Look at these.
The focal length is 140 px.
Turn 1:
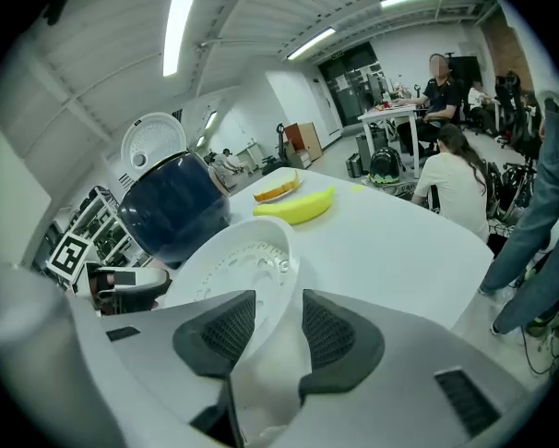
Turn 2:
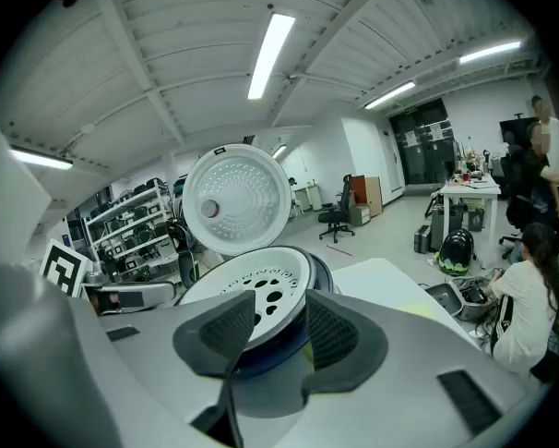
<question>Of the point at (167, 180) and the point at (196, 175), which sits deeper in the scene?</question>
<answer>point at (167, 180)</answer>
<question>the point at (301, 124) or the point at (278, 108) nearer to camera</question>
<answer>point at (278, 108)</answer>
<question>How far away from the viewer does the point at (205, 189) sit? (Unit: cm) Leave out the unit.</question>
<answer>31.5</answer>
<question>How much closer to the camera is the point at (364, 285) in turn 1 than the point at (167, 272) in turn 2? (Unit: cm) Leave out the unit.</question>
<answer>243.0</answer>
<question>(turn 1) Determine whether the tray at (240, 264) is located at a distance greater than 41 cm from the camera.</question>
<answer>No</answer>
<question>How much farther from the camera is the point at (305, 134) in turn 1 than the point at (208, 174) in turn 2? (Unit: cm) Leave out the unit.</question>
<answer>252.0</answer>
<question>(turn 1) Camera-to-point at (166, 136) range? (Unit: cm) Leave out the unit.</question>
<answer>36.6</answer>
